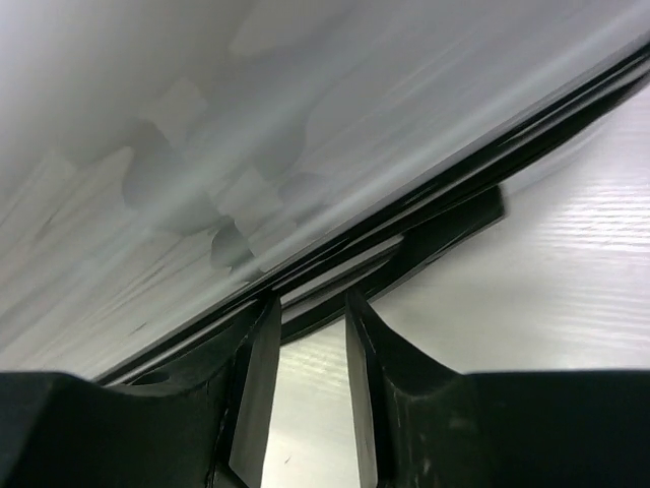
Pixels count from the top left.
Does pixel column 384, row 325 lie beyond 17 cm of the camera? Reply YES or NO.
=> NO
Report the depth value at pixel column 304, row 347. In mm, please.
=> The camera is 286 mm from pixel column 304, row 347.
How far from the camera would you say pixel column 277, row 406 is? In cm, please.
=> I'd say 29.4 cm.
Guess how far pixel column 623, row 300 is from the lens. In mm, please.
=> I'd estimate 203 mm.
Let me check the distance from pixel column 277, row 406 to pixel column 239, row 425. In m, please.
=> About 0.228 m, straight-line.
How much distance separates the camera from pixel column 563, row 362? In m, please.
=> It's 0.212 m away.
